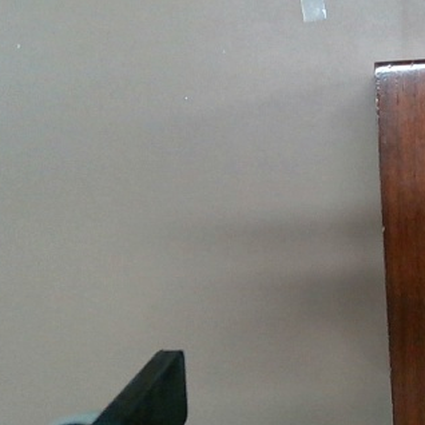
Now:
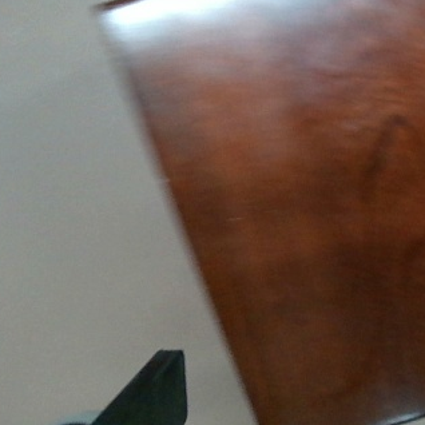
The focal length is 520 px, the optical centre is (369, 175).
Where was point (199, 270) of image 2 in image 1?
[390, 318]
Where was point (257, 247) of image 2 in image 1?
out of view
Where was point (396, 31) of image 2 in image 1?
out of view
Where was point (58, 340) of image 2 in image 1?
[171, 340]
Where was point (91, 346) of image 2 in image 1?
[199, 354]
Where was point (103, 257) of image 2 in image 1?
[236, 271]
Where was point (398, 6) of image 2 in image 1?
out of view
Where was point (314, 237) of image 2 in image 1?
out of view
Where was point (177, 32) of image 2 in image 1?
out of view
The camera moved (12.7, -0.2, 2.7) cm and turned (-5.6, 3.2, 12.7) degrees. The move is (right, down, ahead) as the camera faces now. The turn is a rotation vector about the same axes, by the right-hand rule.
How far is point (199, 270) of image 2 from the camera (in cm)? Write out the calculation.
Same point in image 1: (390, 318)
Lens distortion: small
Corrected for the turn = (390, 318) rotated by (5.6, -3.2, -12.7) degrees = (386, 260)
Parallax in x = 386 - 199 = 187 px
Pixels from centre = 386 - 369 = 17 px
Depth = (focal length * move right - pixels from centre * move ahead) / parallax = (520 * 12.7 - 17 * 2.7) / 187 = (6604 - 45.9) / 187 = 6558.1 / 187 = 35.1 cm
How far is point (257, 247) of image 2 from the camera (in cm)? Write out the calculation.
Same point in image 1: out of view, so can't triangulate
Depth ~ 35.0 cm
